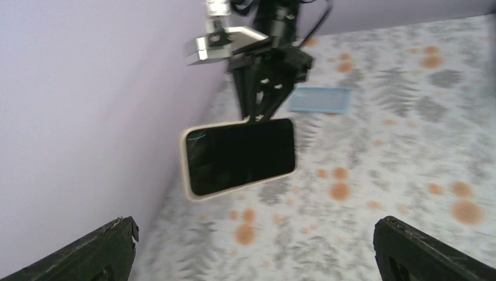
Question: Would the cased phone make it through a 1.2 inches-wide passage?
Answer: no

Question: Guess how far the cased phone is from the lens. [inches] Number only.
Answer: 11.1

